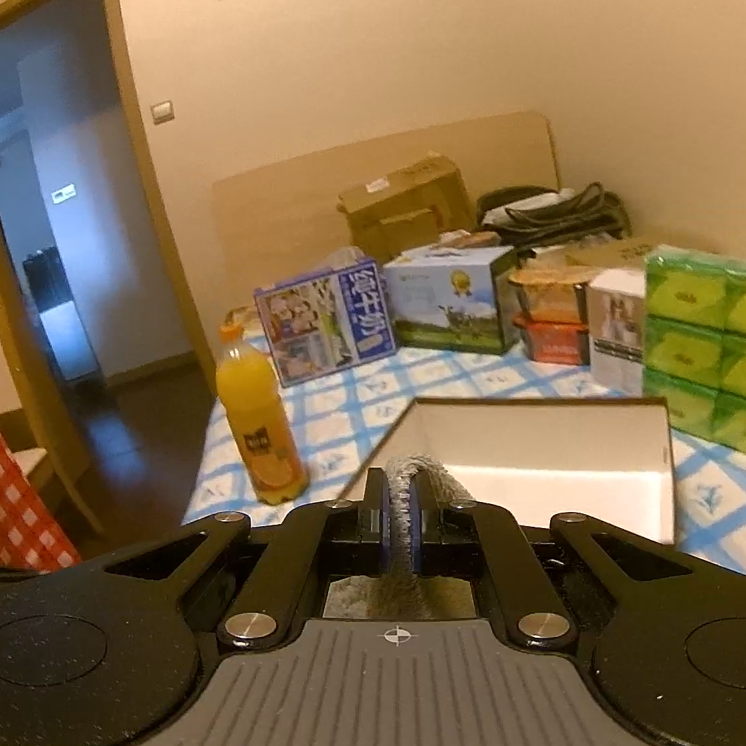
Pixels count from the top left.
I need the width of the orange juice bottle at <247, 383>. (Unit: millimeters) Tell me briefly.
roughly 83 mm

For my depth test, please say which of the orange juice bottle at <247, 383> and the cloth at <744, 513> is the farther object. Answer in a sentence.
The orange juice bottle is more distant.

